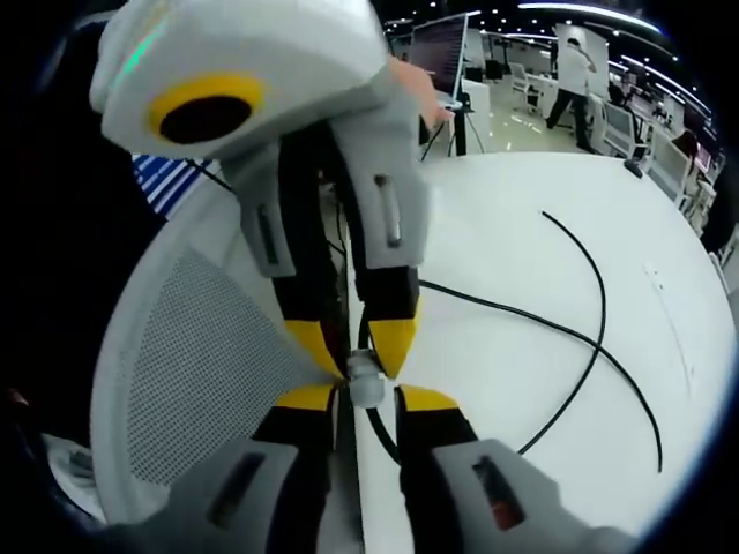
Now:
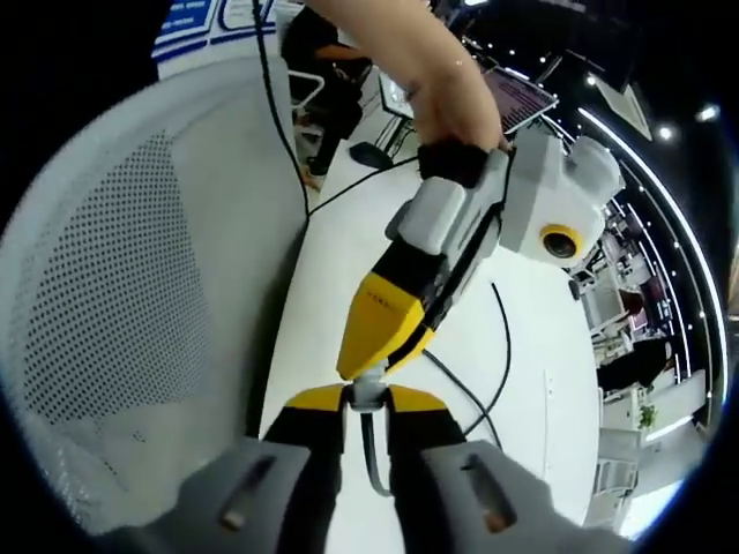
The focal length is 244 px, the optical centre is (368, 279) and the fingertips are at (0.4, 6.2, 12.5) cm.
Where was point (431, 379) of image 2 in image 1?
[524, 335]
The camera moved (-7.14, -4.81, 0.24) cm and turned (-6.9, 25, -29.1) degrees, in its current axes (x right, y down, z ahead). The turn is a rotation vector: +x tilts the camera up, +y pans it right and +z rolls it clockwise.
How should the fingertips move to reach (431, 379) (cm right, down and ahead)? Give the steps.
Same point in image 1: (524, 335)
Lens distortion: too large to triangulate
Estimated depth: about 30.5 cm
Right of the camera: about 8.5 cm
Down from the camera: about 13.6 cm
Offset = (right, down, depth) - fingertips = (8.5, 13.6, 30.5) - (0.4, 6.2, 12.5) = (8.1, 7.4, 18.0) cm
Would closing now pinch that exact spot? no
